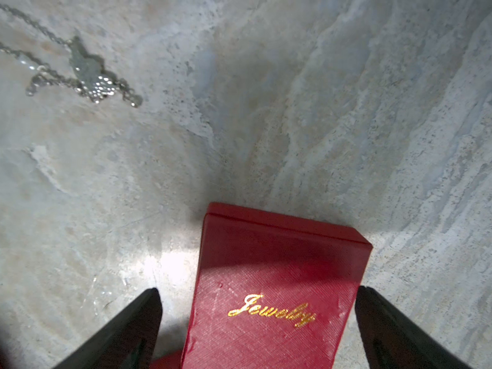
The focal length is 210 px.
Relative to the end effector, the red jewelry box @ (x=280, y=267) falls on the right.
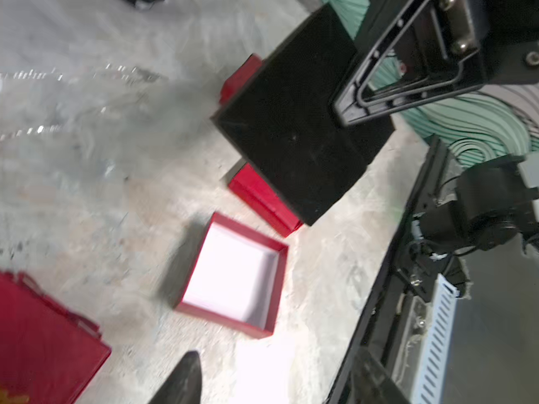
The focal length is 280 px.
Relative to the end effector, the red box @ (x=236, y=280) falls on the left.
